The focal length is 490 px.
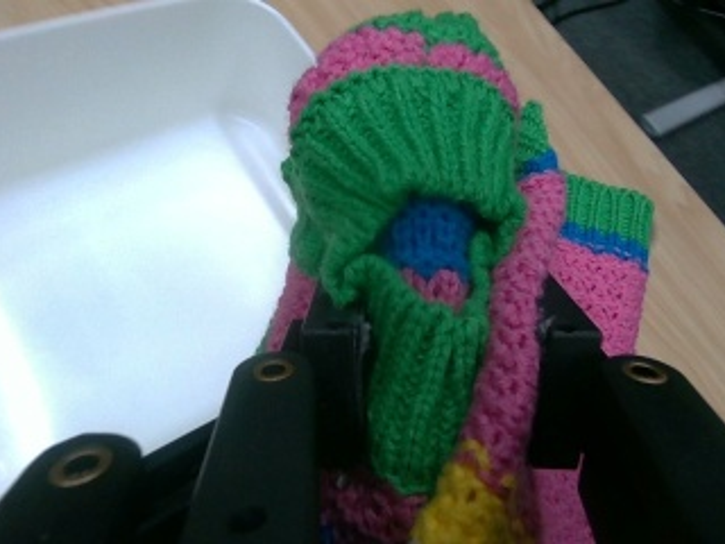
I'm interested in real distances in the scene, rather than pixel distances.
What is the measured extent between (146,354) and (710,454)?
11.04 inches

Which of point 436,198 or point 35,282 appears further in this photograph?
point 35,282

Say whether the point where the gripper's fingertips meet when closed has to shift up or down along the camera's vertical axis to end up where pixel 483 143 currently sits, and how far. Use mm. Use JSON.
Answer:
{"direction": "up", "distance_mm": 29}

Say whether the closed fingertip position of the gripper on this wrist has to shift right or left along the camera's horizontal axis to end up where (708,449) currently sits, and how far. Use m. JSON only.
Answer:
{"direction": "right", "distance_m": 0.026}

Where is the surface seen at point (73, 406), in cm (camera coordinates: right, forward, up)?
(-15.3, 26.5, -7.1)

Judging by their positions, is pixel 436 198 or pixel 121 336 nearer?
pixel 436 198

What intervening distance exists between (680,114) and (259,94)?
1470 mm

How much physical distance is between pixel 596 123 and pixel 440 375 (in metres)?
0.431

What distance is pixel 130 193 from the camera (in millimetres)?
315

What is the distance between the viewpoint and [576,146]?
1.349 ft

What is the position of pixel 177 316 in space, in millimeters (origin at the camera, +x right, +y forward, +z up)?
(-108, 293, -26)

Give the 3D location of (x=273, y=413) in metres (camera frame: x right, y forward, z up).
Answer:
(-0.011, 0.063, -0.018)

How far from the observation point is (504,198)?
8.4 centimetres

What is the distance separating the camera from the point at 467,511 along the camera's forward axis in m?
0.070

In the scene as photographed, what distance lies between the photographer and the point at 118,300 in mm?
290

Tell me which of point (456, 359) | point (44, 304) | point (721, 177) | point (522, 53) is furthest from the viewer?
point (721, 177)

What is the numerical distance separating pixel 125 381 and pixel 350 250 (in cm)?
23.7

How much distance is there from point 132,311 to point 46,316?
0.044 meters

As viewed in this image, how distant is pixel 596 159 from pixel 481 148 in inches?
14.93

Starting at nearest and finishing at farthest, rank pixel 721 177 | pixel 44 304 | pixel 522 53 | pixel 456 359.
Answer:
pixel 456 359 < pixel 44 304 < pixel 522 53 < pixel 721 177

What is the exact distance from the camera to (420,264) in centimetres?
8.1

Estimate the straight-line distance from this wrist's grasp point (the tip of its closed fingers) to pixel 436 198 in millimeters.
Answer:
34

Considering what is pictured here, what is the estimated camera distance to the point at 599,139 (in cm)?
42.0

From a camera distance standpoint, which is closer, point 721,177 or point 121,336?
point 121,336

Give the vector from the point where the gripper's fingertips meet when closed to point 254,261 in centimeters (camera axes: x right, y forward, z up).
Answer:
(-8.1, 20.3, 1.3)

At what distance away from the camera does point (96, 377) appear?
272mm

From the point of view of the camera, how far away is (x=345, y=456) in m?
0.079
